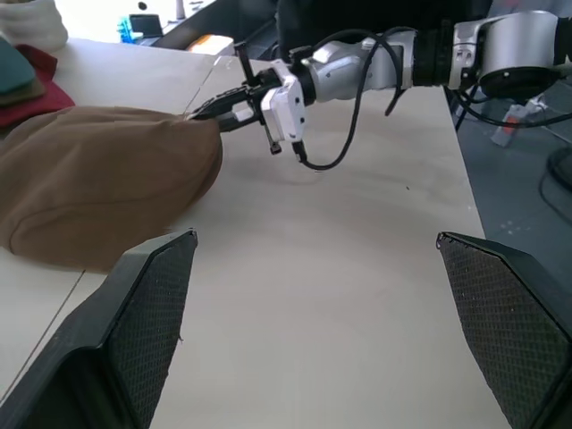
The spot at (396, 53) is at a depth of 35.9 cm.
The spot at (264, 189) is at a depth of 40.9 cm.
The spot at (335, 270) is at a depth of 34.0 cm.
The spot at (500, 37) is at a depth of 32.8 cm.
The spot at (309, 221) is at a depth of 38.1 cm.
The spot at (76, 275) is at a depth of 32.8 cm.
